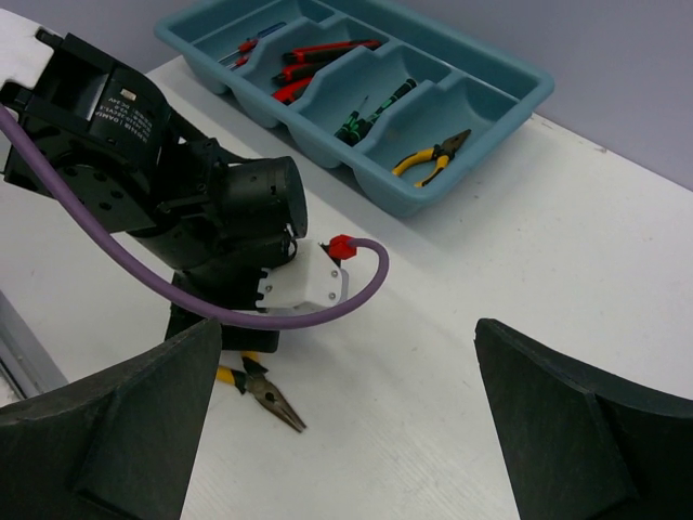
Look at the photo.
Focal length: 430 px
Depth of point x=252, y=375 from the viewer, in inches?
16.5 inches
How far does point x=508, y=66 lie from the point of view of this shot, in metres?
0.568 metres
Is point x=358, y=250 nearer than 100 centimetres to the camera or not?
yep
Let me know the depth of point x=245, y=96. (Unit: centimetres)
55.6 centimetres
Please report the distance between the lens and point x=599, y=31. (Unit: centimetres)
52.8 centimetres
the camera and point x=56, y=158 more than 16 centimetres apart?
yep
